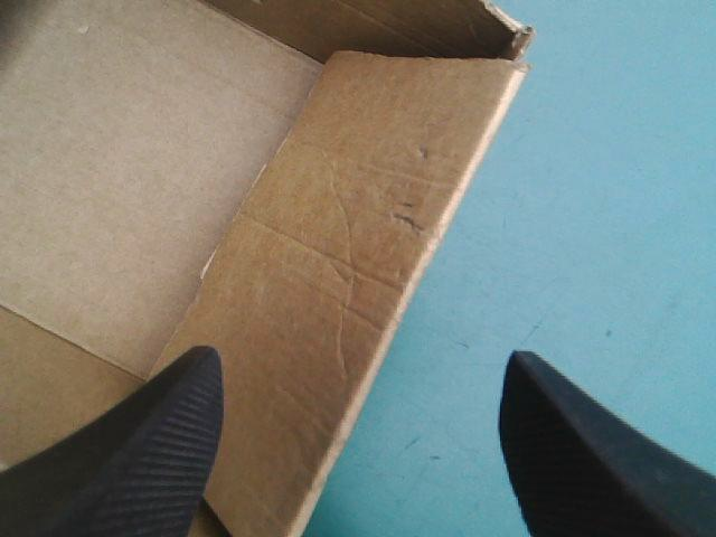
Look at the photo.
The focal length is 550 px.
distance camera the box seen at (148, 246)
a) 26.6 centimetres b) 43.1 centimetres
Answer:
a
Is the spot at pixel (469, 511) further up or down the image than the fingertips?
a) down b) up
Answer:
a
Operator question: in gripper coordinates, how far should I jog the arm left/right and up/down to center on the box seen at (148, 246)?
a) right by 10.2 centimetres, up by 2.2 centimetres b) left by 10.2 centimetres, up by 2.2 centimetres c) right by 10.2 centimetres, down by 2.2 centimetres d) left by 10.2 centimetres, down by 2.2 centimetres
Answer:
d
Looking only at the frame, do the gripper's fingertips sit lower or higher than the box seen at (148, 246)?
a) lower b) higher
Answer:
a
